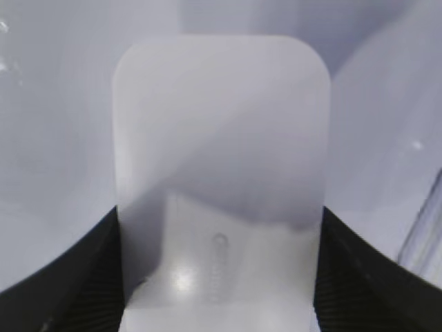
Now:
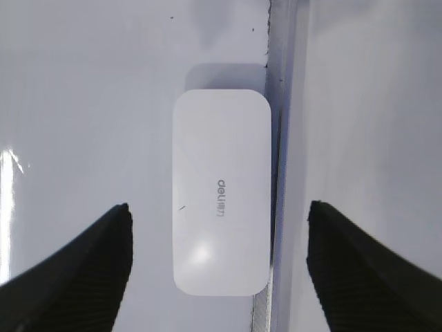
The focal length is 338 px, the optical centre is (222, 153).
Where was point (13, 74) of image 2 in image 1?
out of view
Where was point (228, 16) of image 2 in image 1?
out of view
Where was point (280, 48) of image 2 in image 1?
out of view
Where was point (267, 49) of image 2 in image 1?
out of view
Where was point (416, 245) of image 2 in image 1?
out of view
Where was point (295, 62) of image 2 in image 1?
out of view
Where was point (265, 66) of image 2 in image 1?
out of view
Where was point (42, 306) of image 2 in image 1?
on the gripper
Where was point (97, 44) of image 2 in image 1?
out of view
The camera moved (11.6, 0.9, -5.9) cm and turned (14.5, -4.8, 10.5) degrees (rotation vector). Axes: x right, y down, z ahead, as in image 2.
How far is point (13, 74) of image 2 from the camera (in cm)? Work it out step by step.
Match in image 1: out of view, so can't triangulate
Depth ≈ 23.1 cm
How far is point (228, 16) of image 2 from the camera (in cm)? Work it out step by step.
Match in image 1: out of view, so can't triangulate
Depth ≈ 22.7 cm
